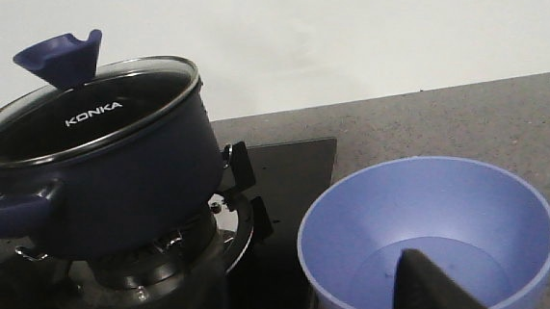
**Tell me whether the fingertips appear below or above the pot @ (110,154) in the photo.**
Below.

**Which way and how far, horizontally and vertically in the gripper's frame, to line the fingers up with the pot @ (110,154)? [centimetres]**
Left: 12.5 cm, then down: 3.1 cm.

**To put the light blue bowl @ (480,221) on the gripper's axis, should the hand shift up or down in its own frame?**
Down.

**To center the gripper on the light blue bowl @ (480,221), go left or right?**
Right.

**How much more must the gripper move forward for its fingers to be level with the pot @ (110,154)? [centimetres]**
18.4 cm.

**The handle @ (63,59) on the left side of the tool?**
Yes.

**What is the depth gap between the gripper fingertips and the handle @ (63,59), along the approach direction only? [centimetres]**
24.9 cm.

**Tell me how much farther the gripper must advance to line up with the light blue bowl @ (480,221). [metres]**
0.199 m.

